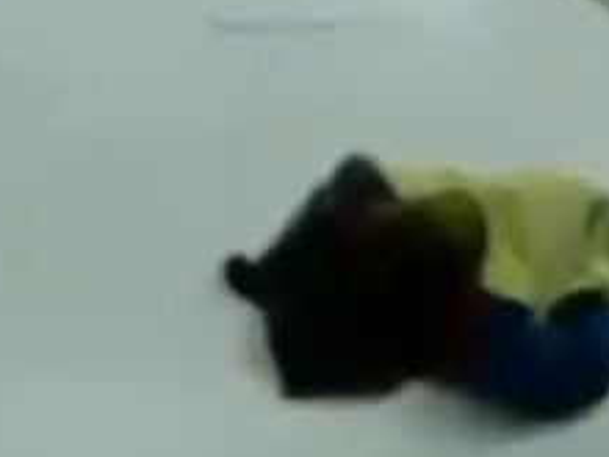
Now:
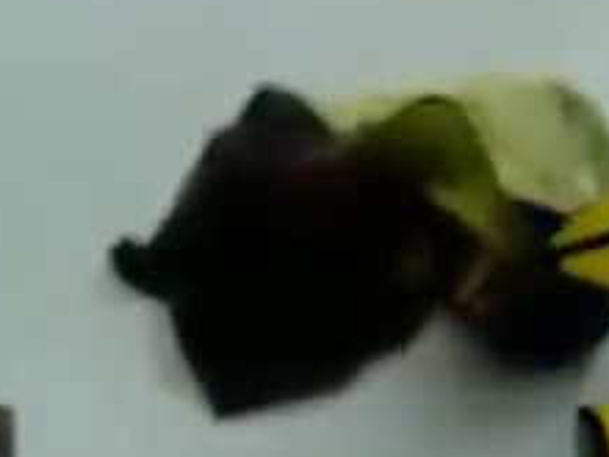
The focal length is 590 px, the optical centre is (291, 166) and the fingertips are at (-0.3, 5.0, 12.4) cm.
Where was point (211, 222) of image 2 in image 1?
[306, 252]
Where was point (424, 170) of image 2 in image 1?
[468, 239]
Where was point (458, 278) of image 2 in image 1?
[488, 323]
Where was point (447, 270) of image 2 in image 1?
[489, 319]
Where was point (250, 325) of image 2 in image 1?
[329, 334]
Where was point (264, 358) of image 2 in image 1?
[341, 362]
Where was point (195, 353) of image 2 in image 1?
[280, 351]
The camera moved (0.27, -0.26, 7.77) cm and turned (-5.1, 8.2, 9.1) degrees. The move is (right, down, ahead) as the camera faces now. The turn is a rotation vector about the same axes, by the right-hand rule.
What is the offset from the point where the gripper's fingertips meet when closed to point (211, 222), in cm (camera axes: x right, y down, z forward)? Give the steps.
Match in image 1: (306, 252)
Lens distortion: too large to triangulate
Depth by eye ≈ 23.8 cm
Right of the camera = (x - centre x) · depth / focal length = (211 - 291) · 23.8 / 590 = -3.2 cm
Down from the camera = (y - centre y) · depth / focal length = (222 - 166) · 23.8 / 590 = 2.3 cm
Offset = (right, down, depth) - fingertips = (-3.2, 2.3, 23.8) - (-0.3, 5.0, 12.4) = (-2.9, -2.7, 11.4) cm
Between the fingers? no
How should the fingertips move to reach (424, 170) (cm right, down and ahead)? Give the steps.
Match in image 1: (468, 239)
Lens distortion: too large to triangulate
Depth by eye ≈ 23.6 cm
Right of the camera = (x - centre x) · depth / focal length = (424 - 291) · 23.6 / 590 = 5.3 cm
Down from the camera = (y - centre y) · depth / focal length = (170 - 166) · 23.6 / 590 = 0.2 cm
Offset = (right, down, depth) - fingertips = (5.3, 0.2, 23.6) - (-0.3, 5.0, 12.4) = (5.6, -4.8, 11.2) cm
Between the fingers? no
